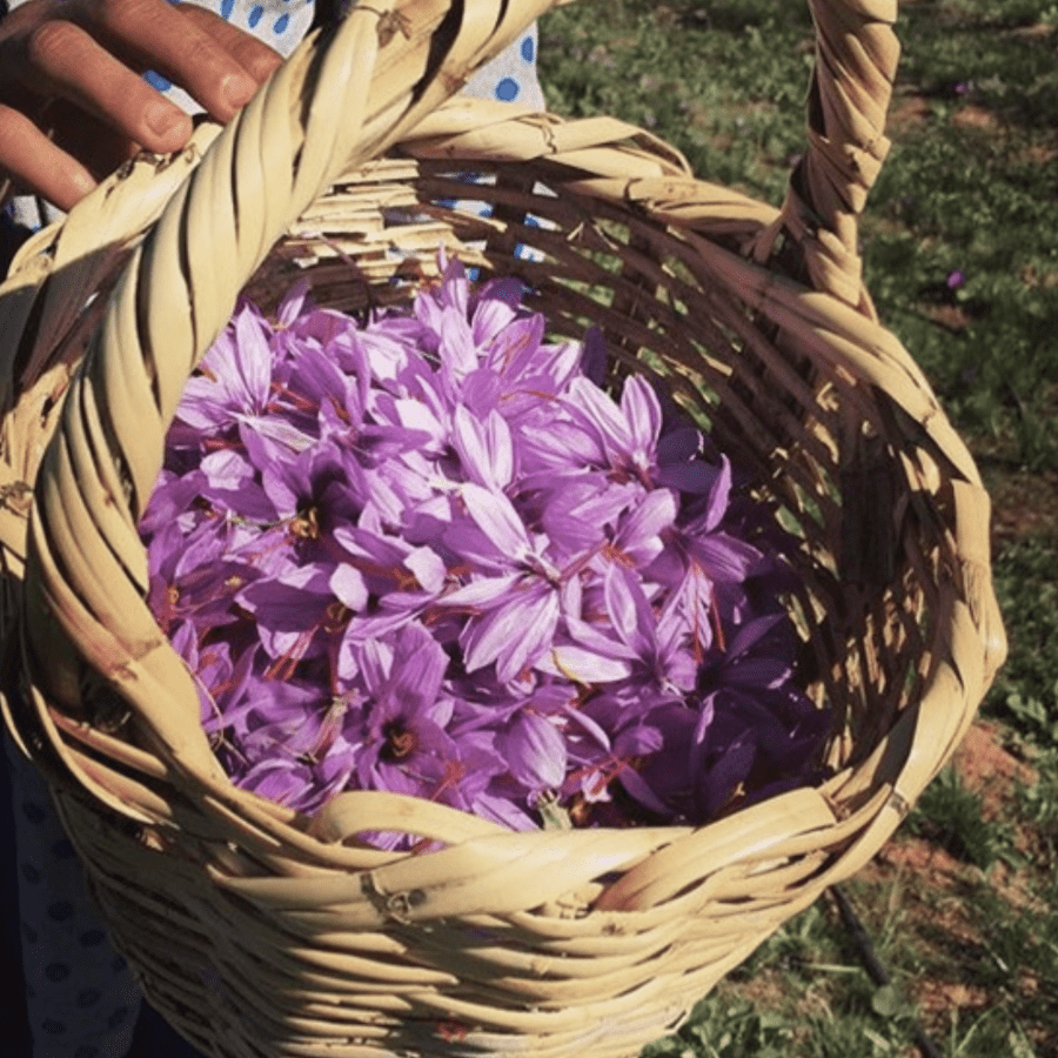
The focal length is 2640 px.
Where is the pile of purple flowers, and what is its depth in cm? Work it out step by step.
Pixel: (470, 573)
Edges: (169, 441), (823, 732)
Span in the image = √((823 − 169)² + (732 − 441)²) = 716 px
True span ≈ 19.0 cm
Depth = focal length × true span / span in the image = 2640 × 19.0 / 716 = 70.1 cm
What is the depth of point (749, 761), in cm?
68.5
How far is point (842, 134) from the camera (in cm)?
68.9
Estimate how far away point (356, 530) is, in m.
0.685
